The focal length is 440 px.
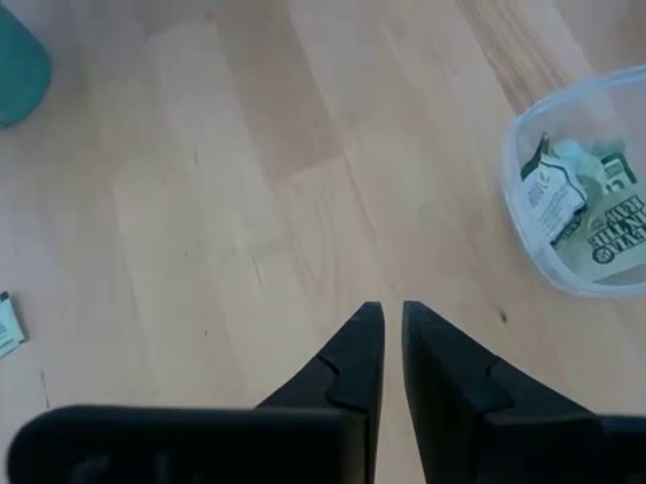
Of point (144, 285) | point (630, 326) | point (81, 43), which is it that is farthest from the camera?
point (81, 43)

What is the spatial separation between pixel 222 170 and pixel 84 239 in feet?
0.316

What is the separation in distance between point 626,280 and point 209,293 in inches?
8.41

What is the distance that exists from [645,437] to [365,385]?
0.037m

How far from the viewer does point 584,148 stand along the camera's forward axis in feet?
0.608

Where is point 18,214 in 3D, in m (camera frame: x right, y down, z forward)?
(-0.196, -0.018, 0.284)

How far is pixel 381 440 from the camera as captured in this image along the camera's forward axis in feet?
0.685

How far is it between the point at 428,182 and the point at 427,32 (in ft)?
0.308

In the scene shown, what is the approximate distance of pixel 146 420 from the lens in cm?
3.5

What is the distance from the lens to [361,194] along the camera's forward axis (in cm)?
24.0

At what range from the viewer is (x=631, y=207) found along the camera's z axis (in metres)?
0.177

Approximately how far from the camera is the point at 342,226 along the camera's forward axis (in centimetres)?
23.8

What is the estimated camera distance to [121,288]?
25.7cm

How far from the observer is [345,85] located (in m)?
0.258

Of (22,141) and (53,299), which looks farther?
(22,141)

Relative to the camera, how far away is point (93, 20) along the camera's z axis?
310mm

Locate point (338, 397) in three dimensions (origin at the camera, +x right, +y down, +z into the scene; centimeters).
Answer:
(0.2, 2.2, 6.0)

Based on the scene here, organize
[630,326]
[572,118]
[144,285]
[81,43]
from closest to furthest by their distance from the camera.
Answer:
[630,326], [572,118], [144,285], [81,43]

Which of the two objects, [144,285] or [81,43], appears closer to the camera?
[144,285]

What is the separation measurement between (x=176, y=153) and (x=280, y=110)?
0.227ft

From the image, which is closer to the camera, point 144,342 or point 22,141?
point 144,342

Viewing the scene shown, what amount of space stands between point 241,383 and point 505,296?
143 millimetres

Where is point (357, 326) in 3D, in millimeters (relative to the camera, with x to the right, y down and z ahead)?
(7, 17, 89)
